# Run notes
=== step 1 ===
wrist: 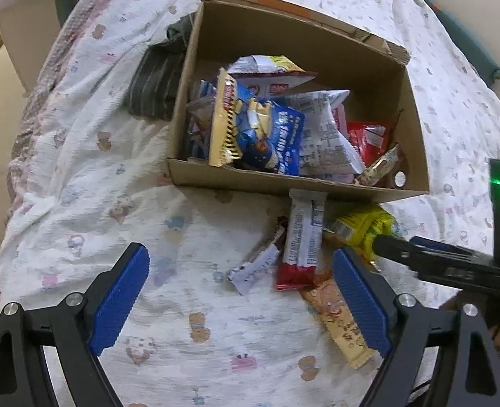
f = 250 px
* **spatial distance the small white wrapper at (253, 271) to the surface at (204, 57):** 0.269 m
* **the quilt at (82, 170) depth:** 0.241 m
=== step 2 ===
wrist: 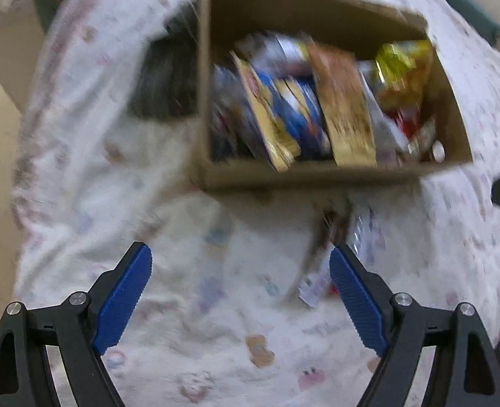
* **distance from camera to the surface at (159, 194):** 0.212 m
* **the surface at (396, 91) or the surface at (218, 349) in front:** the surface at (218, 349)
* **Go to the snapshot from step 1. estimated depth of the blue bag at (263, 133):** 0.197 m
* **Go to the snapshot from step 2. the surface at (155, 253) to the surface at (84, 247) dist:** 0.072 m
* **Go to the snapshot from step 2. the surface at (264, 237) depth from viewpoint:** 0.216 m
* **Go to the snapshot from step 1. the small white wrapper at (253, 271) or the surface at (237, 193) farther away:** the surface at (237, 193)
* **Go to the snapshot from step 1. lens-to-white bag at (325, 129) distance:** 0.241 m
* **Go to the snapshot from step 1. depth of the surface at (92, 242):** 0.213 m
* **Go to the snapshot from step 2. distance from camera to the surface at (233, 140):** 0.206 m
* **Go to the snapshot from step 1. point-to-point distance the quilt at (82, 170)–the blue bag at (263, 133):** 0.206 m
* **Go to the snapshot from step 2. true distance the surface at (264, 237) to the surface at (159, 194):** 0.099 m
